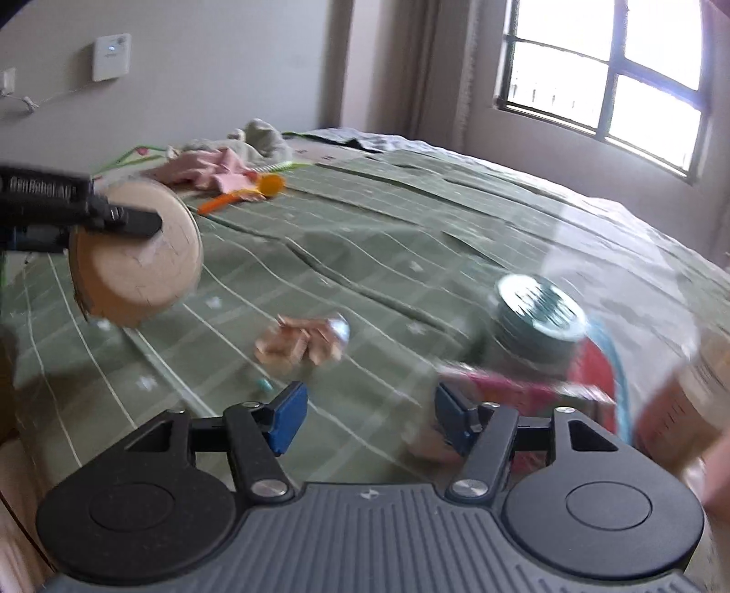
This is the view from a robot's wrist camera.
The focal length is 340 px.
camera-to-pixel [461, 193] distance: 67.0 centimetres.
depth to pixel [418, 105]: 190.9 centimetres.
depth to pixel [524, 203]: 69.1 centimetres.
